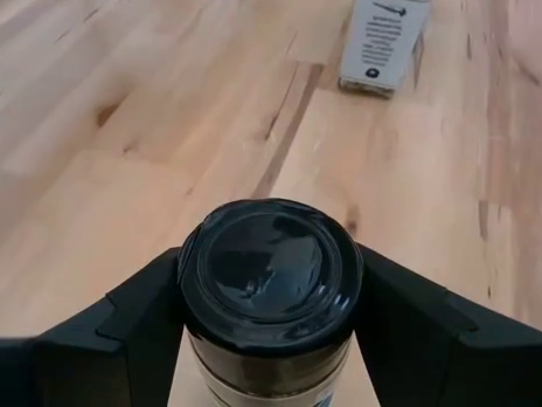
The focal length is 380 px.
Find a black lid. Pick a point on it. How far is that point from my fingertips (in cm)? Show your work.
Where the fingertips would meet: at (261, 266), depth ≈ 11.0 cm
Black lid: at (271, 266), depth ≈ 8.7 cm
Ahead = object depth − fingertip depth = 8.7 − 11.0 = -2.3 cm
Right of the fingertips ≈ 0.0 cm
Down from the fingertips ≈ -0.4 cm
Distance = √(ahead² + right² + down²) = √((-2.3)² + 0.0² + (-0.4)²) = 2.3 cm
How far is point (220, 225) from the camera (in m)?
0.10
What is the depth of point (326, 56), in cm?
31.0
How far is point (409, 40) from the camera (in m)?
0.24
